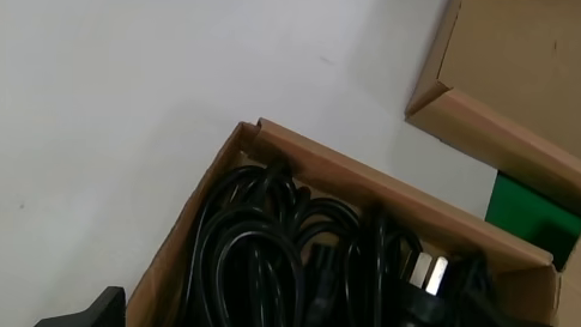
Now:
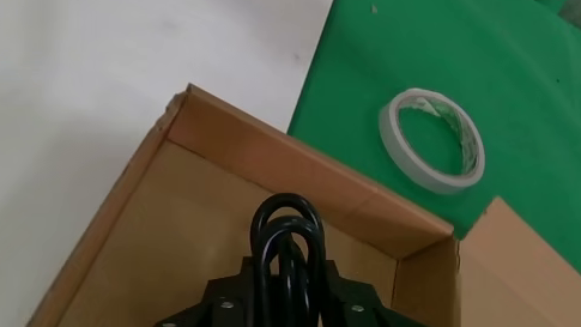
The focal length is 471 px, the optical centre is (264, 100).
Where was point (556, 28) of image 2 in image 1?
out of view
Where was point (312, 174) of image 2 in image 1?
out of view
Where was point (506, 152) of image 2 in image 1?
out of view
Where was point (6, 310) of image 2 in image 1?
out of view
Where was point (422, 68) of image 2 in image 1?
out of view
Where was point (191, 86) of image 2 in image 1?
out of view
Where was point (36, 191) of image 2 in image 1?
out of view
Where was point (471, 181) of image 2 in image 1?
out of view
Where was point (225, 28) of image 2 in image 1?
out of view
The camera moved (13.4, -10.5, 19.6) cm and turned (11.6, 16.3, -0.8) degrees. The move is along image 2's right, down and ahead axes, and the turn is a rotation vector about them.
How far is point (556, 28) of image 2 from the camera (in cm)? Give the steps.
In image 1: out of view, so can't triangulate
Depth by eye ≈ 60.8 cm
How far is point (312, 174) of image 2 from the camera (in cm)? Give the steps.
In image 1: out of view, so can't triangulate
Depth by eye ≈ 27.2 cm
